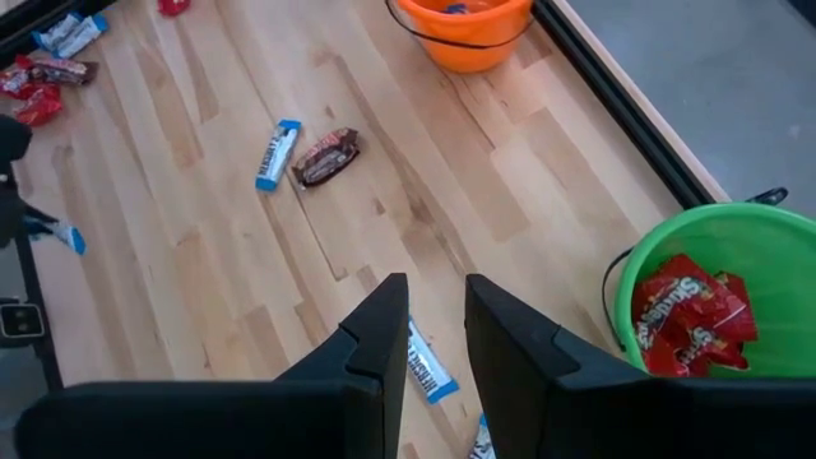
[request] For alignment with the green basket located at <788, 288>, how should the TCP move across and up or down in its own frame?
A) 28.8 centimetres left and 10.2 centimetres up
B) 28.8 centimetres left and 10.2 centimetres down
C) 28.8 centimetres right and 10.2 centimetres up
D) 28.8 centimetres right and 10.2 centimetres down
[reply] D
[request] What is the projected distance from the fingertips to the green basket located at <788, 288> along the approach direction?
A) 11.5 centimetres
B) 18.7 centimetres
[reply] B
